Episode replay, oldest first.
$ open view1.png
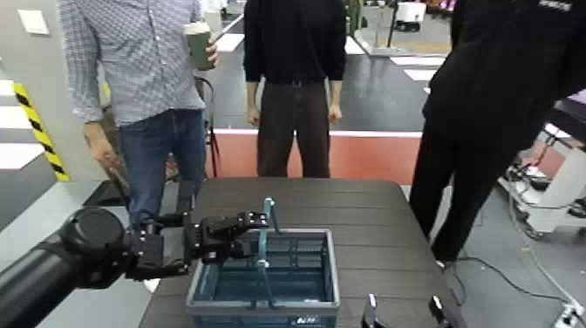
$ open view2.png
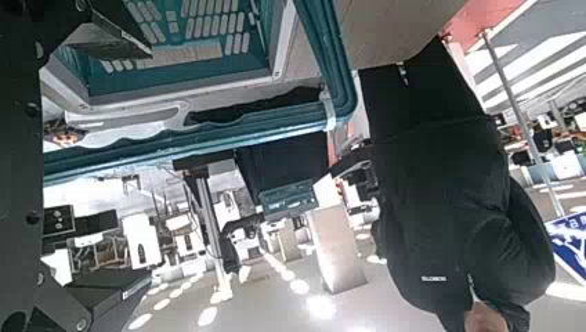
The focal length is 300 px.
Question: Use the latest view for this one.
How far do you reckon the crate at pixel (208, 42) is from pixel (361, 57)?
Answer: I'd say 46.5 centimeters.

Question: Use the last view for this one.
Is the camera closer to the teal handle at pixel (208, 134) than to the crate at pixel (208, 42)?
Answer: Yes

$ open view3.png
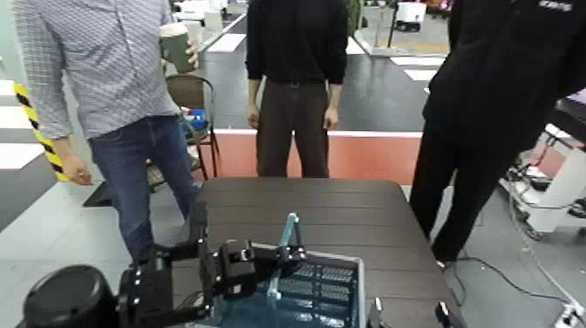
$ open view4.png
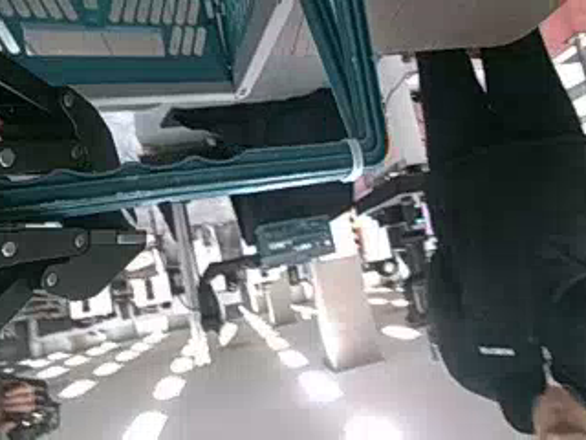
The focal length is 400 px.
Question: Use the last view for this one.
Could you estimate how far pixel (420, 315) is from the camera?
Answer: It's roughly 204.5 centimeters from the lens.

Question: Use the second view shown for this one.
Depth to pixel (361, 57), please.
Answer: That's 69.5 centimeters.

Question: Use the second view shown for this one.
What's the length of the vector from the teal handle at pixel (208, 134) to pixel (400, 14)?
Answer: The distance is about 55.7 centimeters.

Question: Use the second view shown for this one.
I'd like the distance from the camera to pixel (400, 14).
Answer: Maybe 56.3 centimeters.

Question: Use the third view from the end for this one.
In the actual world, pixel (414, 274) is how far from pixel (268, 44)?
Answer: That's roughly 100.6 centimeters.

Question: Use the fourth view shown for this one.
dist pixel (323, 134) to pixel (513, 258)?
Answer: Around 146.4 centimeters, point to point.

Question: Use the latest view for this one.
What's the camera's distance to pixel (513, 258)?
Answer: 95.6 centimeters, roughly.

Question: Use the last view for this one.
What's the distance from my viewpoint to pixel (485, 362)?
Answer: Roughly 102.7 centimeters.

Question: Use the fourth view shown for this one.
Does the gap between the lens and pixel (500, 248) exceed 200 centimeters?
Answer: No

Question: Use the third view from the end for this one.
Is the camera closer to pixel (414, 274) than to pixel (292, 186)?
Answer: Yes

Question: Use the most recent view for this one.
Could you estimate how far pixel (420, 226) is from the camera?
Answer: 200.6 centimeters.

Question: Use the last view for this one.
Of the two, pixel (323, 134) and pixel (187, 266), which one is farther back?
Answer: That would be pixel (187, 266).

